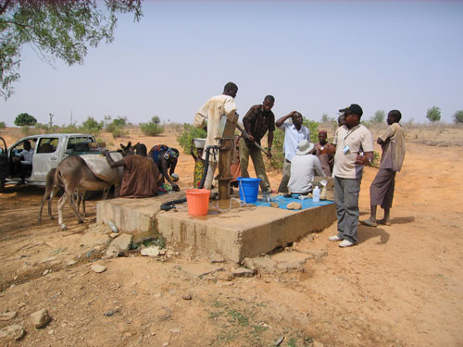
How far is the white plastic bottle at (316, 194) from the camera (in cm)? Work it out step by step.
Endpoints: (316, 185), (316, 202)
Physical size ≈ 27.0 cm
Apparent size = 202 - 185 = 17 px
Focal length ≈ 340 px
Depth = focal length * physical size / apparent size = 340 * 27.0 / 17 = 540.0 cm
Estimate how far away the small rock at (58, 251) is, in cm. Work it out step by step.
Endpoints: (49, 253), (66, 248)
Physical size ≈ 23.8 cm
Apparent size = sqrt((66 - 49)^2 + (253 - 248)^2) = 18 px
Depth = focal length * physical size / apparent size = 340 * 23.8 / 18 = 449.6 cm
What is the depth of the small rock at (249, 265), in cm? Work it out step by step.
Endpoints: (244, 258), (257, 271)
Physical size ≈ 21.3 cm
Apparent size = sqrt((257 - 244)^2 + (271 - 258)^2) = 18 px
Depth = focal length * physical size / apparent size = 340 * 21.3 / 18 = 402.3 cm
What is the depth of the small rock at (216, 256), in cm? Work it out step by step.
Endpoints: (210, 258), (224, 258)
Physical size ≈ 16.9 cm
Apparent size = 224 - 210 = 14 px
Depth = focal length * physical size / apparent size = 340 * 16.9 / 14 = 410.4 cm
